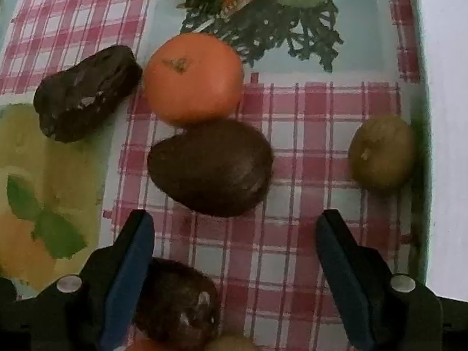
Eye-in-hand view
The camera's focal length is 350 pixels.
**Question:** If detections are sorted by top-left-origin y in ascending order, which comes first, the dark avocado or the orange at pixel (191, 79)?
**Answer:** the orange

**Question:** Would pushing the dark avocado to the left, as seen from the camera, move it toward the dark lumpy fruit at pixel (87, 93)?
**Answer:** yes

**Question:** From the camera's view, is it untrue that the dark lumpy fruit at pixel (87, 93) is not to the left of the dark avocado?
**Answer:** yes

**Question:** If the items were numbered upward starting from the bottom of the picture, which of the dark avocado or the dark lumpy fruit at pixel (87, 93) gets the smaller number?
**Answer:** the dark avocado

